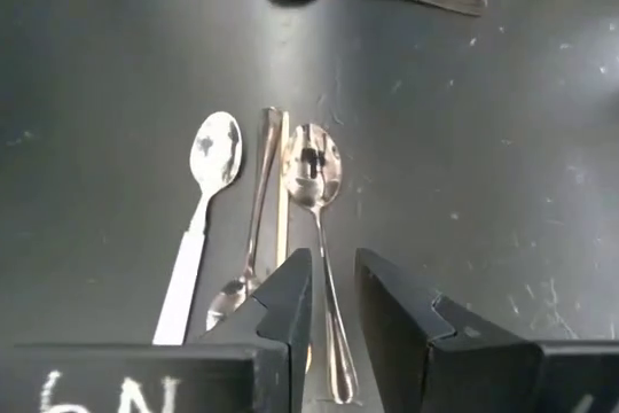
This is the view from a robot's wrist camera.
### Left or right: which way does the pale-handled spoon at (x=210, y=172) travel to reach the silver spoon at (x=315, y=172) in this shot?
right

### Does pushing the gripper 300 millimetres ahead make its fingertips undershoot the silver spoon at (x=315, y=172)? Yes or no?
no

